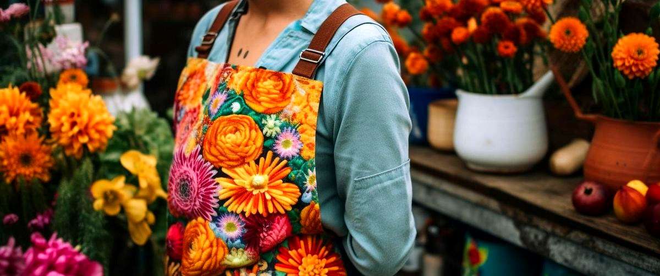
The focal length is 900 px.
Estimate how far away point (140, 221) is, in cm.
163.1
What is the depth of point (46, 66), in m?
1.713
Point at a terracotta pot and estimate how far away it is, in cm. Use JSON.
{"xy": [441, 123], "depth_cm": 218.7}
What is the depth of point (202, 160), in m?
1.325
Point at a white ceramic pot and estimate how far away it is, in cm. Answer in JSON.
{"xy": [501, 129], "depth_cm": 193.4}
